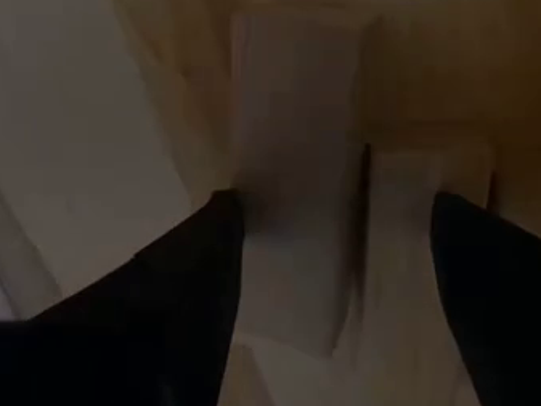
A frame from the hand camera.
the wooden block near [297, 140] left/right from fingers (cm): left 1.0
